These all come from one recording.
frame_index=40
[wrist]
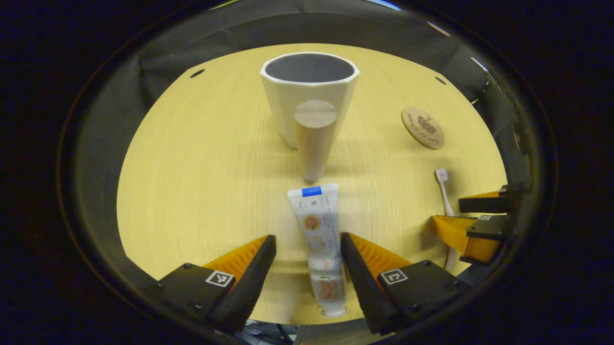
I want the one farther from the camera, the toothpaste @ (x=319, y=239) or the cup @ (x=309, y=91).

the toothpaste

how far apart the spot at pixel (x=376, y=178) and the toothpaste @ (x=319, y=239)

10.5 centimeters

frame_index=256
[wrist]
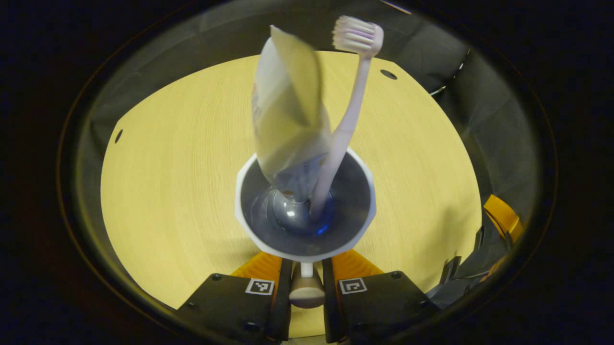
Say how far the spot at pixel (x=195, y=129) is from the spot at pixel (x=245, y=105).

10.4 centimeters

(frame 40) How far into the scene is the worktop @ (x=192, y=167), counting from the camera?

17.5 centimeters

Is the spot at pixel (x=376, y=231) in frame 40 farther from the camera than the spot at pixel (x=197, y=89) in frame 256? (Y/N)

N

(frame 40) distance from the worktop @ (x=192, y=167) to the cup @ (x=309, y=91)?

19.6 centimeters

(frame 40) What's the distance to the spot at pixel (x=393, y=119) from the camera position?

20.3 centimeters

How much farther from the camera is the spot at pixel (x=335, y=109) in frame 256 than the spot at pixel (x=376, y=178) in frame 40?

6.5 centimeters

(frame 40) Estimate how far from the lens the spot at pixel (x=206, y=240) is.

14.1 centimeters

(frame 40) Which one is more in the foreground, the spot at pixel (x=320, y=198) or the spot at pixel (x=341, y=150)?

the spot at pixel (x=320, y=198)

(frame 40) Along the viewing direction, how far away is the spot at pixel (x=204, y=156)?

18.1 centimeters

